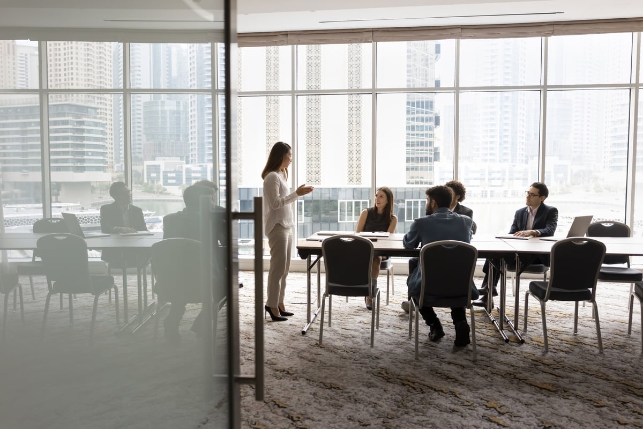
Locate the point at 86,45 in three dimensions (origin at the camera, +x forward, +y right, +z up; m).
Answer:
(0.96, -0.46, 0.33)

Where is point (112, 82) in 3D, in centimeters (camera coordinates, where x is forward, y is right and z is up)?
(104, -44, 28)

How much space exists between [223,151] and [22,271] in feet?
2.56

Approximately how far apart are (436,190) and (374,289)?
98 cm

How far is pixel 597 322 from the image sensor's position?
389 centimetres

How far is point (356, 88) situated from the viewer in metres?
7.34

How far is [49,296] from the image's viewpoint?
0.88 meters

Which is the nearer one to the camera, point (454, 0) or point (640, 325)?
point (640, 325)

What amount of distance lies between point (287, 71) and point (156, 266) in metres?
6.66

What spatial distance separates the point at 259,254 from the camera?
1507mm

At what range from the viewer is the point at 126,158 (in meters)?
1.09

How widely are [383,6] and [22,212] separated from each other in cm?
590

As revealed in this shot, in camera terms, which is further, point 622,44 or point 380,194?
point 622,44

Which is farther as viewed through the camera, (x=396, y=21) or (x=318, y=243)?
(x=396, y=21)

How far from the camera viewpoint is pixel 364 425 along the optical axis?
2748 millimetres

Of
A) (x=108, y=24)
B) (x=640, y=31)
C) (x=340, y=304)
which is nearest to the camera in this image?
(x=108, y=24)

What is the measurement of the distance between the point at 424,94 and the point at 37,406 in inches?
276

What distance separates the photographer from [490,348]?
402 centimetres

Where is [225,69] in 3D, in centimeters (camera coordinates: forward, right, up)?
(151, -29, 44)

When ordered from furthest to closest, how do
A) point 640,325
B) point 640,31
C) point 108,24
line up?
point 640,31
point 640,325
point 108,24

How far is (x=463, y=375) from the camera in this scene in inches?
136

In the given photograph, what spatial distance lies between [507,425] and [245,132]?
5931 mm

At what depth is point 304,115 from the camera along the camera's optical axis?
751cm
